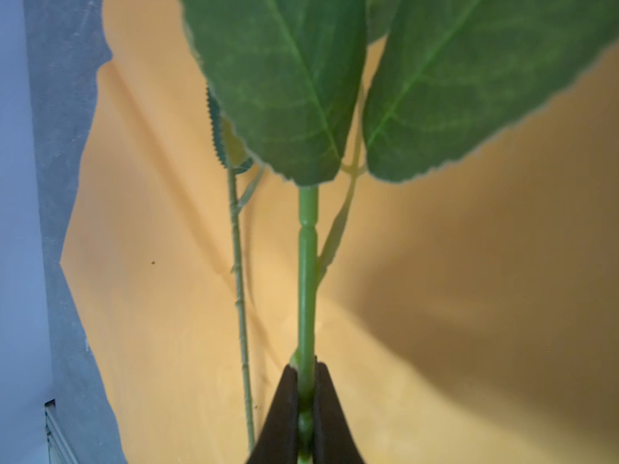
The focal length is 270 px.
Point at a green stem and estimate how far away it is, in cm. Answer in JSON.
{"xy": [311, 251], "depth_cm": 6.5}
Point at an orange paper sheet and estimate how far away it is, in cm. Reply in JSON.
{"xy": [497, 297], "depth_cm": 8.7}
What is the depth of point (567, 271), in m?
0.077
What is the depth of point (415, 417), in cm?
10.6
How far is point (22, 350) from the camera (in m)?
0.444
